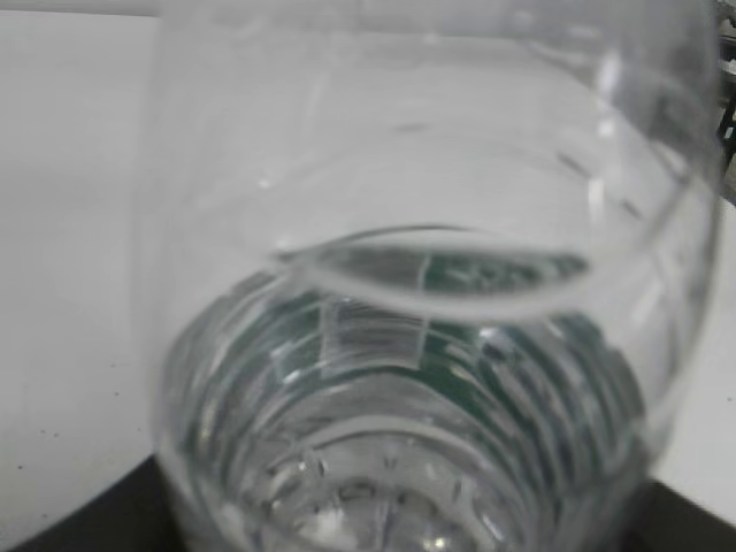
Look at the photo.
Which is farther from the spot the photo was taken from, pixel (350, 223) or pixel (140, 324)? pixel (350, 223)
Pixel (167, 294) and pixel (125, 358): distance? 39 millimetres
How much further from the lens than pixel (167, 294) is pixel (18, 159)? 76 millimetres
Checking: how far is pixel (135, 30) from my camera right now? 520 millimetres
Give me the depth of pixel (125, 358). 194 millimetres
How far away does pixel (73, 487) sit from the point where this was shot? 154 millimetres
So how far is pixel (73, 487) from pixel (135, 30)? 473 millimetres
